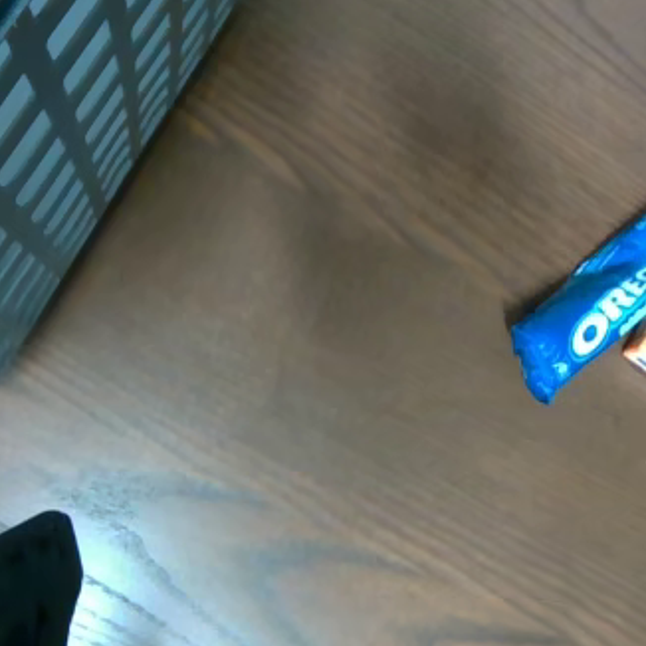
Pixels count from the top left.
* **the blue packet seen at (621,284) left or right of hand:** right
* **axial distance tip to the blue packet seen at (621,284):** 30.9 cm
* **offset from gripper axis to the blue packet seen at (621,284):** right 15.4 cm, then down 8.7 cm
